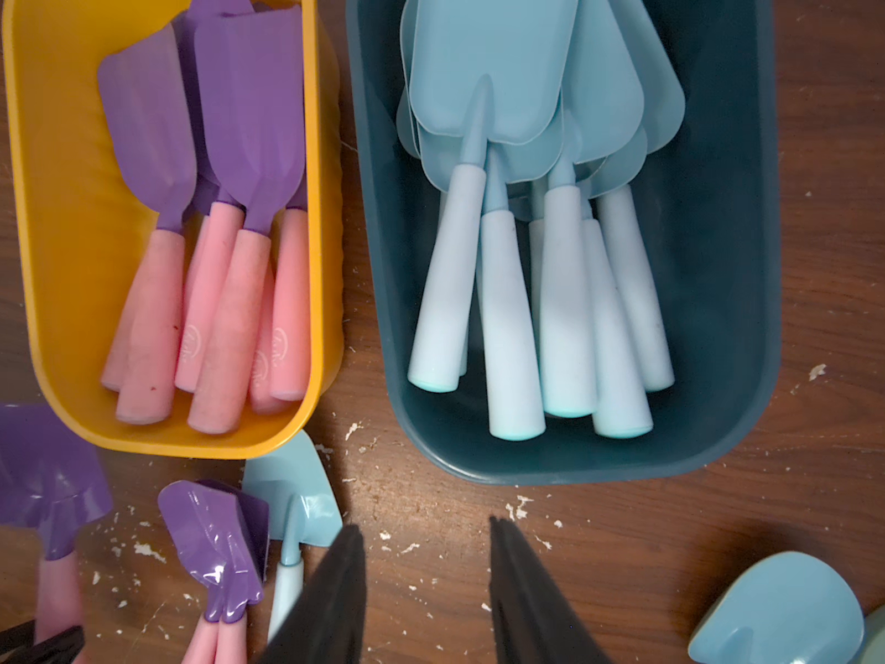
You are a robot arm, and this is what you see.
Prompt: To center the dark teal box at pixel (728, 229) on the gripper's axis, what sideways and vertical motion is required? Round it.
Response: right by 15 centimetres; up by 5 centimetres

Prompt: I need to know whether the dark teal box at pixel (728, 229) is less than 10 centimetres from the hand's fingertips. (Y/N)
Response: N

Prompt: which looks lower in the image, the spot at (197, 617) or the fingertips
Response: the spot at (197, 617)

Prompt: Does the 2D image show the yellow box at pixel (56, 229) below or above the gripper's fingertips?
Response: above

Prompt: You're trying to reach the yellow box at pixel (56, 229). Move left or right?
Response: left

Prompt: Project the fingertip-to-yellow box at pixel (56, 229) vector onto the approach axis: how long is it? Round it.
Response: 15 centimetres

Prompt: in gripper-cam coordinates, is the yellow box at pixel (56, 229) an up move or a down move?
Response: up

